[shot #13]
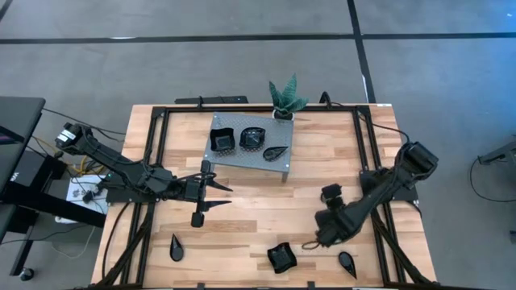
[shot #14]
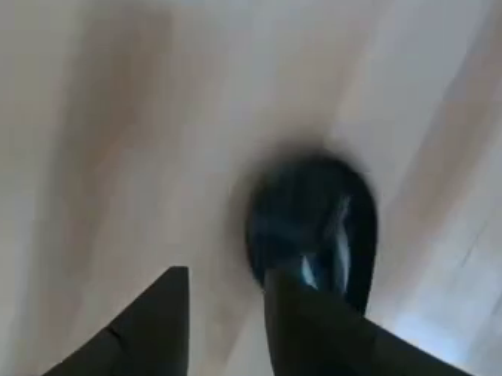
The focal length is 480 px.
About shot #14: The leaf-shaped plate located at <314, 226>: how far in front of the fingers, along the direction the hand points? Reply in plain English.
About 4.6 centimeters, forward only.
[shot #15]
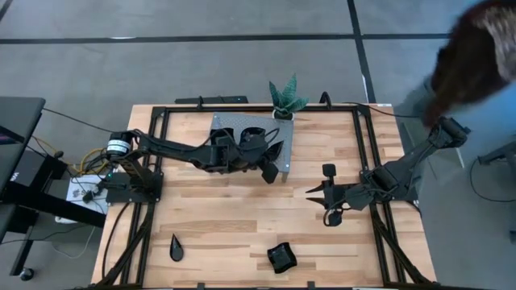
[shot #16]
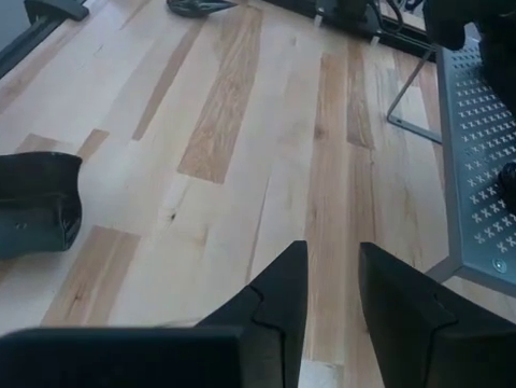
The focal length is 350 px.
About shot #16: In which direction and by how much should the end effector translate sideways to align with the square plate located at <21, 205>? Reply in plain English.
It's 23.1 centimeters to the left.
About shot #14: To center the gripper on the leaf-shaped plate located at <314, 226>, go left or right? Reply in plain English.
Right for the leaf-shaped plate located at <314, 226>.
